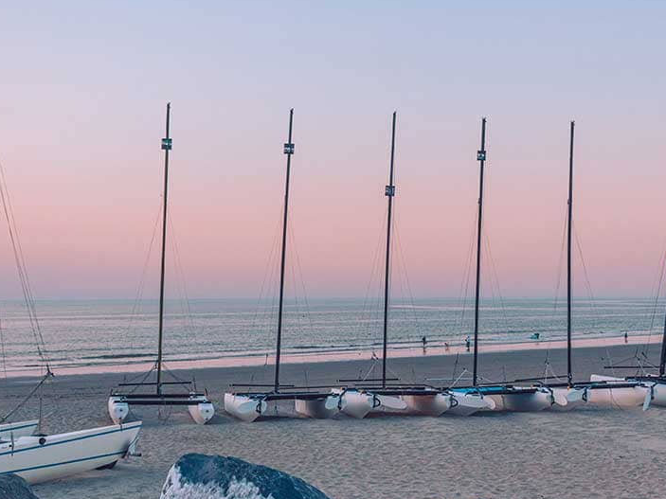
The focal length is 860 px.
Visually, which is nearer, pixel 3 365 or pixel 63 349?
pixel 3 365

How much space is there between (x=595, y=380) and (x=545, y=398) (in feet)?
16.2

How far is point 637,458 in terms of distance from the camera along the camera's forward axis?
1841 cm

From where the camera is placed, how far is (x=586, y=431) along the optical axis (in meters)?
23.1

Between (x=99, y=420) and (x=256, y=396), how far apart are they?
5059 mm

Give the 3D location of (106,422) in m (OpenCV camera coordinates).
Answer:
(-7.07, 5.43, 27.32)

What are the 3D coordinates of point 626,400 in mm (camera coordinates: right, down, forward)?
(9813, 5038, 28181)

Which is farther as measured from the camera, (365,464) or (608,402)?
(608,402)

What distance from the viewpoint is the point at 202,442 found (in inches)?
906

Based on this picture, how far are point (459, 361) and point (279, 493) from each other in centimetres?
5011

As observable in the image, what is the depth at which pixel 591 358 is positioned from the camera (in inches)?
2152

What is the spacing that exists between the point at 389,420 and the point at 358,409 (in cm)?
115

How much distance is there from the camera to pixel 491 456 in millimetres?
19367

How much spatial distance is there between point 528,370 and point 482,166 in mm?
15758

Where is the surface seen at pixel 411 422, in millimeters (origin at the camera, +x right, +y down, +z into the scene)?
(2351, 5158, 25434)

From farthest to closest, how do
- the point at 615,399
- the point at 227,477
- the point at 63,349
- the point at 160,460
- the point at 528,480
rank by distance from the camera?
the point at 63,349, the point at 615,399, the point at 160,460, the point at 528,480, the point at 227,477

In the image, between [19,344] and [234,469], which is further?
[19,344]

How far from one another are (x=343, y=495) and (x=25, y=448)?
5801 mm

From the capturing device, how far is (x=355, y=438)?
2246 cm

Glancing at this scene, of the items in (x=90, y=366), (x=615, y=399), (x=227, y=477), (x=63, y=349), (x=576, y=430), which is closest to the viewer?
(x=227, y=477)

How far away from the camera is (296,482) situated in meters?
3.48

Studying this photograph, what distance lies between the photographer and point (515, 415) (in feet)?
88.5

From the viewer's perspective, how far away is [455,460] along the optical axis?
18.9 meters
